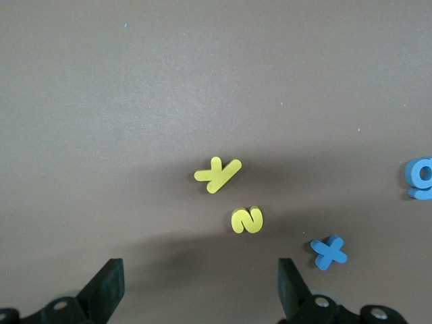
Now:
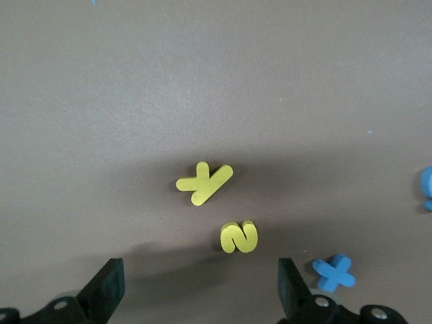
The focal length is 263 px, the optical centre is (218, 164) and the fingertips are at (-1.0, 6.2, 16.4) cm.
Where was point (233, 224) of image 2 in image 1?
[242, 209]
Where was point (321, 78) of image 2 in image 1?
[316, 84]
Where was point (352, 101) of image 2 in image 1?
[343, 104]
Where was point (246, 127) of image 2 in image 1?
[252, 127]
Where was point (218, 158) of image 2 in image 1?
[229, 154]
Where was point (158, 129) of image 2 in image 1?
[178, 130]
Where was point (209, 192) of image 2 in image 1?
[222, 181]
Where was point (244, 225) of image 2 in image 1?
[251, 209]
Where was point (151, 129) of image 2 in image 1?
[173, 129]
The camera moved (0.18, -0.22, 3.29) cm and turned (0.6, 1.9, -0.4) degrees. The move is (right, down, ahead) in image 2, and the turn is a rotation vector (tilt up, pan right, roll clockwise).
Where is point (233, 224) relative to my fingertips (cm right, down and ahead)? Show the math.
In image 1: (242, 209)
Lens distortion: small
Without the rotation = (242, 209) rotated by (-0.6, -1.9, 0.4) degrees = (233, 212)
Parallax in y = 212 − 224 = -12 px
Pixels from centre = 212 − 164 = 48 px
Depth = (focal length × move down − pixels from centre × move ahead) / parallax = (263 × (-0.22) − 48 × 3.29) / (-12) = (-57.86 − 157.92) / (-12) = -215.78 / (-12) = 18.0 cm
Right of the camera = (x − centre x) × depth / focal length = (233 − 218) × 18.0 / 263 = 1.0 cm
Down from the camera = (y − centre y) × depth / focal length = (224 − 164) × 18.0 / 263 = 4.1 cm
From the fingertips = (right, down, depth) − fingertips = (1.0, 4.1, 18.0) − (-1.0, 6.2, 16.4) = (2.0, -2.1, 1.6) cm
Is that point where the fingertips would close? no
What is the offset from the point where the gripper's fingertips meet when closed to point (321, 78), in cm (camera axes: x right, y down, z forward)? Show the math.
In image 1: (316, 84)
Lens distortion: small
Without the rotation = (316, 84) rotated by (-0.6, -1.9, 0.4) degrees = (306, 89)
Parallax in x = 306 − 321 = -15 px
Pixels from centre = 306 − 218 = 88 px
Depth = (focal length × move right − pixels from centre × move ahead) / parallax = (263 × 0.18 − 88 × 3.29) / (-15) = (47.34 − 289.52) / (-15) = -242.18 / (-15) = 16.1 cm
Right of the camera = (x − centre x) × depth / focal length = (321 − 218) × 16.1 / 263 = 6.3 cm
Down from the camera = (y − centre y) × depth / focal length = (78 − 164) × 16.1 / 263 = -5.3 cm
From the fingertips = (right, down, depth) − fingertips = (6.3, -5.3, 16.1) − (-1.0, 6.2, 16.4) = (7.3, -11.5, -0.3) cm
Is that point where the fingertips would close? no
